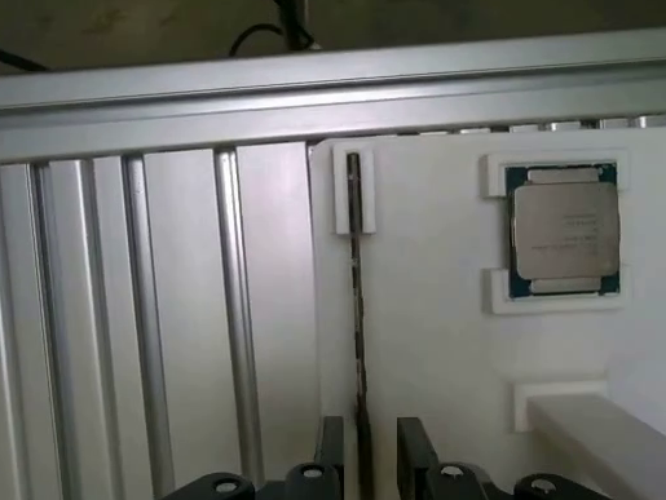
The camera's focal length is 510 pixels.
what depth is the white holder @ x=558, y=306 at 0.207 m.
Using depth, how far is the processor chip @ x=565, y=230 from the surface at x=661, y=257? 0.050 m.
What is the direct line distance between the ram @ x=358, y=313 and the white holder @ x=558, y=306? 0.081 m.
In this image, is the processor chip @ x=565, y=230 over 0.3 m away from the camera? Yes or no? No.
